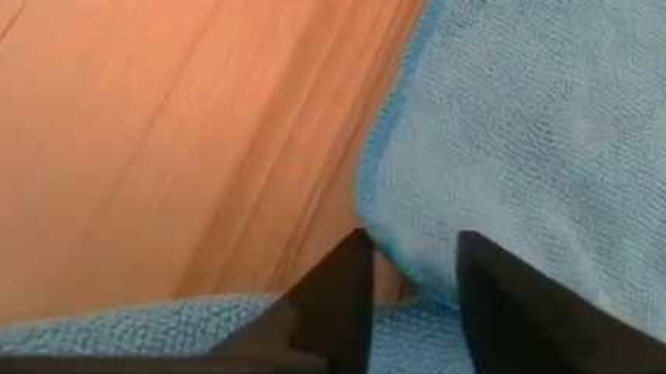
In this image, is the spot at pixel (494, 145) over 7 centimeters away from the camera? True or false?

True

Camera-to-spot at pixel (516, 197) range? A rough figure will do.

13 centimeters

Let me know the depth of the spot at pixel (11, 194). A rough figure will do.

12 centimeters

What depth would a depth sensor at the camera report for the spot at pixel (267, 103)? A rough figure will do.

13 centimeters

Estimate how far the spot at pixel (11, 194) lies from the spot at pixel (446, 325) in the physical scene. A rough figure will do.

10 centimeters

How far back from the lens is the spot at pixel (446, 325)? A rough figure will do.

12 centimeters

